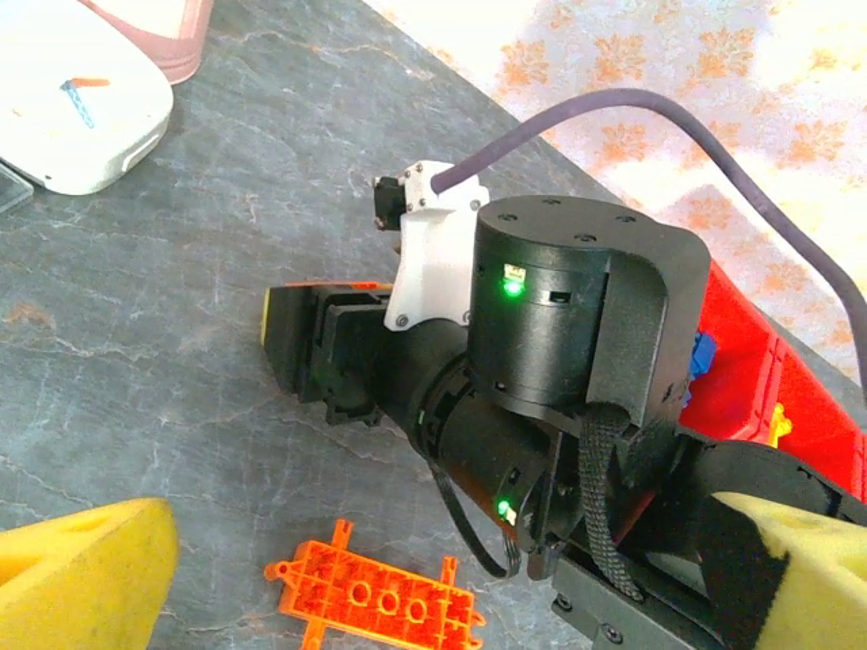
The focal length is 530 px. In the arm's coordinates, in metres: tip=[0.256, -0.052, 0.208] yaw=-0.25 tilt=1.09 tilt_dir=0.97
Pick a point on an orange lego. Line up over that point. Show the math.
Orange lego: pixel (342, 589)
Going straight down, the gripper lands at: (198, 595)
Gap right in the image ≈ 0.062 m
Gap up in the image ≈ 0.004 m
Image right, in the arm's axes = (cos(yaw), sin(yaw)) = (cos(-0.25), sin(-0.25)) = (0.969, -0.247)
Image up, in the arm's axes = (-sin(yaw), cos(yaw)) = (0.247, 0.969)
Move = gap right · image right + gap up · image up = 0.062 · (0.969, -0.247) + 0.004 · (0.247, 0.969) = (0.061, -0.011) m
Target = tip + move = (0.256, -0.052) + (0.061, -0.011) = (0.317, -0.063) m
Length of the move = √(0.061² + (-0.011)²) = 0.062 m
Lined up before moving (within 0.02 m)? 0.062 ≥ 0.02, so no
